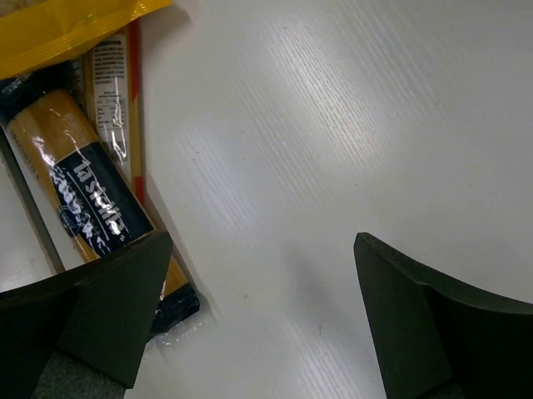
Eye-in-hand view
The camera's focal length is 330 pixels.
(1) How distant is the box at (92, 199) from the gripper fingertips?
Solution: 22.7cm, roughly.
